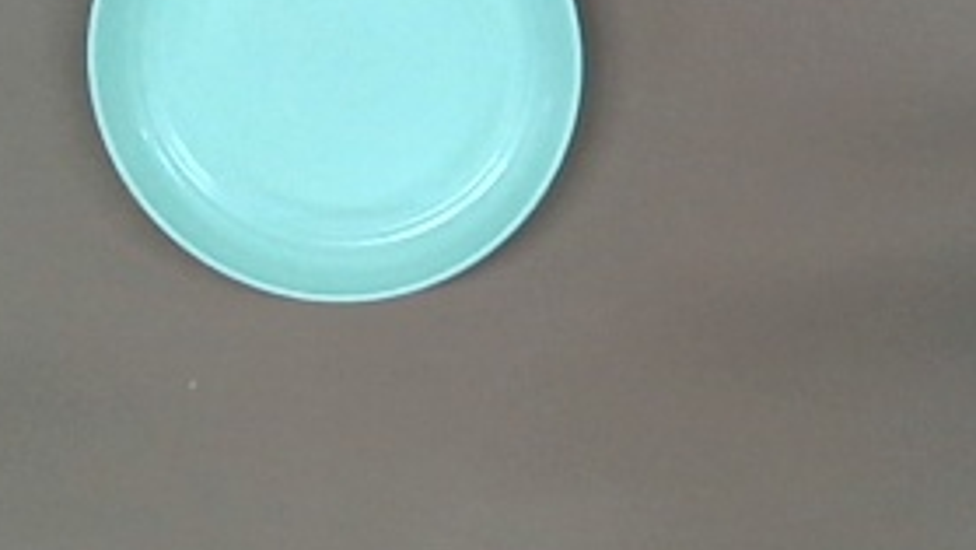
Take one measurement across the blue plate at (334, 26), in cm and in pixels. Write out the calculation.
Actual size ≈ 19.7 cm
Opposite edges: (89, 59), (578, 59)
Size in the image = 578 − 89 = 489 px
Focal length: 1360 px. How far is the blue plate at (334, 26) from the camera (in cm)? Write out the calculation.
Depth = focal length × actual size / size in the image = 1360 × 19.7 / 489 = 54.8 cm
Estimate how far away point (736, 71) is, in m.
0.570
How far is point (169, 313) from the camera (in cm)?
59.5
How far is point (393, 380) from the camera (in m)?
0.601
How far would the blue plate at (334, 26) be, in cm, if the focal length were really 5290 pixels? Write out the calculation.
Depth = focal length × actual size / size in the image = 5290 × 19.7 / 489 = 213.1 cm
